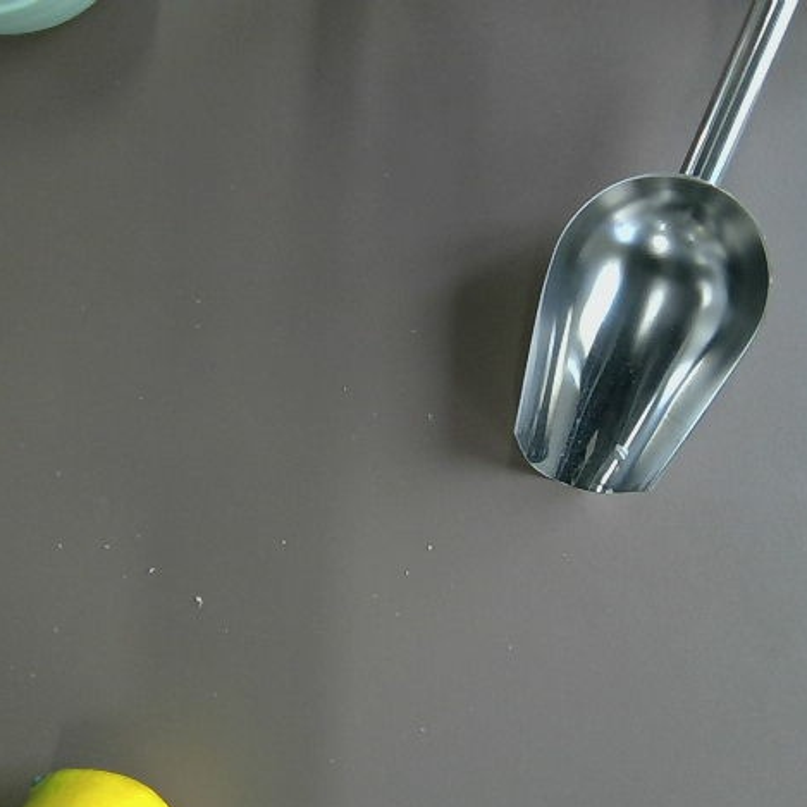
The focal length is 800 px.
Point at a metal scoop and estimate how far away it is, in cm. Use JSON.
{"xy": [652, 300], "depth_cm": 37.3}
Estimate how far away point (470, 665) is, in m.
0.382
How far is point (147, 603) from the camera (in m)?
0.382
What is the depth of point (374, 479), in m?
0.385
